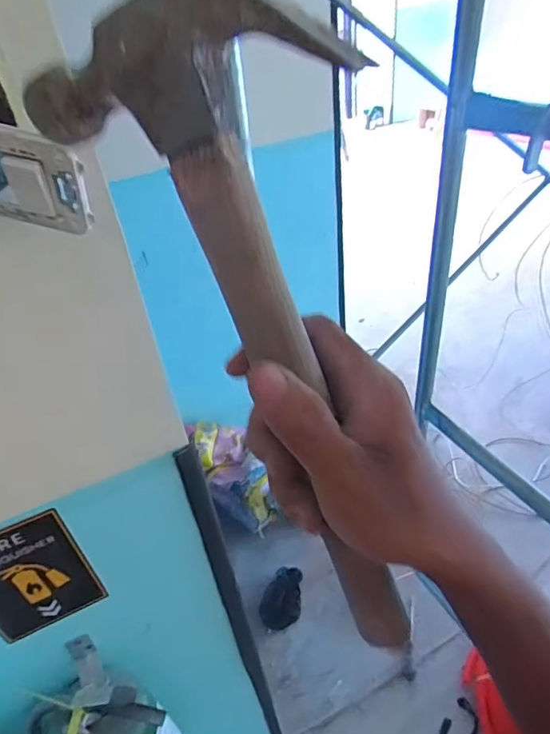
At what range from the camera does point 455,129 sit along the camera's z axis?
52.9 cm

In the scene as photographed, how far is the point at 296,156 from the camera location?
170.2cm

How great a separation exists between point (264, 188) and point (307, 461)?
1722 mm

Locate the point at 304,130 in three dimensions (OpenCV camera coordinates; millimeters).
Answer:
(96, -759, 1650)

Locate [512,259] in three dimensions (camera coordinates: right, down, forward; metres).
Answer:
(0.794, -0.358, 1.670)

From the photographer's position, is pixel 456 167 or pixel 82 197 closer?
pixel 82 197

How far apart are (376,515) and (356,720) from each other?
1.33 metres

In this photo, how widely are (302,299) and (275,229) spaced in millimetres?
279

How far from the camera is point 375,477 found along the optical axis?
0.658 ft

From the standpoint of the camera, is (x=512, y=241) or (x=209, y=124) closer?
(x=209, y=124)

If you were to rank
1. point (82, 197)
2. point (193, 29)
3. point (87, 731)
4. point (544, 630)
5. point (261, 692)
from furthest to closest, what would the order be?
point (261, 692), point (87, 731), point (82, 197), point (544, 630), point (193, 29)

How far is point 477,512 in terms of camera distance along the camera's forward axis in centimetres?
161.0

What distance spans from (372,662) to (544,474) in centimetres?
102.7

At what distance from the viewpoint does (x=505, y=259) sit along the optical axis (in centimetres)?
172.1

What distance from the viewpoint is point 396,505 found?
20.2 centimetres

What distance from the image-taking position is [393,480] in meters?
0.20

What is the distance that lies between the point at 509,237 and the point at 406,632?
5.524 ft

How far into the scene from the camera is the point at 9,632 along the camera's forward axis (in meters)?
0.60

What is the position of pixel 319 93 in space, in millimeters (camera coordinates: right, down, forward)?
(139, -843, 1585)

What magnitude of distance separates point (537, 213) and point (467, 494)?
2.994 ft

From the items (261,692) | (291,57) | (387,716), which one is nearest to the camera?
(261,692)

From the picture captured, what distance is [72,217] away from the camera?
339 millimetres
